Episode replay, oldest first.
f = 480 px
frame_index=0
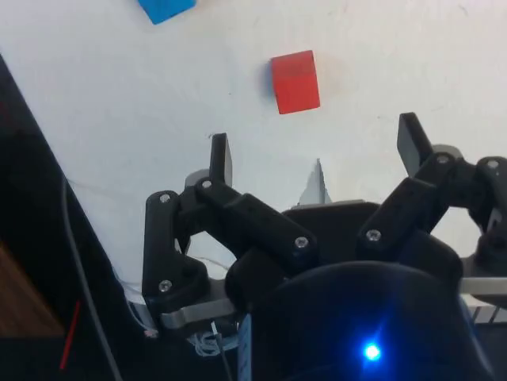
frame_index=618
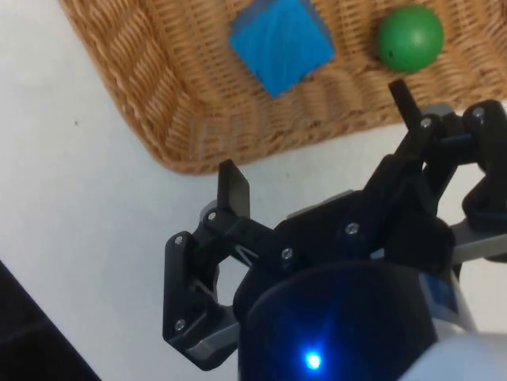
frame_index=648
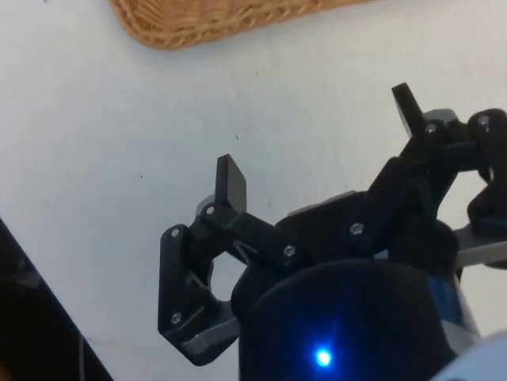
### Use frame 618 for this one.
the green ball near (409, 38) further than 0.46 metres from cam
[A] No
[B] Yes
A

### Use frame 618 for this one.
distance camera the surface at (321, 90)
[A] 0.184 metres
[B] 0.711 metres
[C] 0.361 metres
C

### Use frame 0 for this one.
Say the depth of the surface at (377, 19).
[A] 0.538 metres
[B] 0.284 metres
A

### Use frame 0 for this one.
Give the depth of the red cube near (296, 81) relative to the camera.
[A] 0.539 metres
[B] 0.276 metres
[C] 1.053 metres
A

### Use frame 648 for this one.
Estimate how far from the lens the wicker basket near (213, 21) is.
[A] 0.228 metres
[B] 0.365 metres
B

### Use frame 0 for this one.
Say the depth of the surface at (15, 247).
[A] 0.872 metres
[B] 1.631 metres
B

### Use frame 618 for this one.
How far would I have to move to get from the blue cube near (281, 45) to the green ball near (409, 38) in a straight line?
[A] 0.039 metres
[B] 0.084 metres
B

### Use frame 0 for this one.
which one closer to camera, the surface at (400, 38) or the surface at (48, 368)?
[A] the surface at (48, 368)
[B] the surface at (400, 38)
B

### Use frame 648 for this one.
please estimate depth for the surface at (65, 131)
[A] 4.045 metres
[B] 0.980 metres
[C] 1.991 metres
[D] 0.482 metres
D

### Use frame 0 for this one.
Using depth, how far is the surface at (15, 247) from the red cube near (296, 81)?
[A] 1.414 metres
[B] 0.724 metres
A

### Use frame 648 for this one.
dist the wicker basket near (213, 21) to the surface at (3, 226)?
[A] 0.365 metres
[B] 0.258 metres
A

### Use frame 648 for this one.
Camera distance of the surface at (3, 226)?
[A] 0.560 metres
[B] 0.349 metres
A

